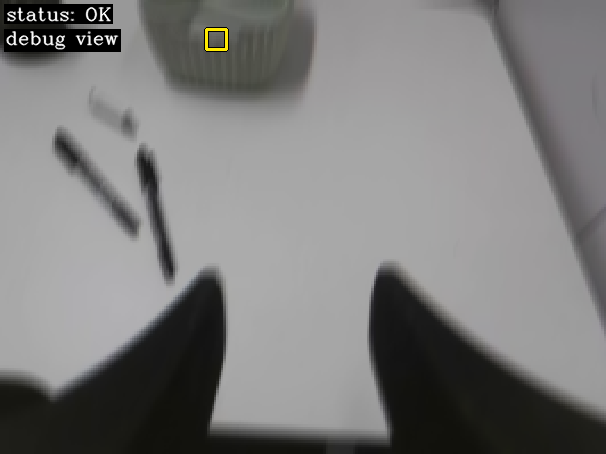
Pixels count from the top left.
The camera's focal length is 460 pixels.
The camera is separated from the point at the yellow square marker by 17.4 inches.
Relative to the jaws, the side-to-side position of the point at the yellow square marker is 2.9 inches to the left.
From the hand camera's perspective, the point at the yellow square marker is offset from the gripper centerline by 1.5 inches up.
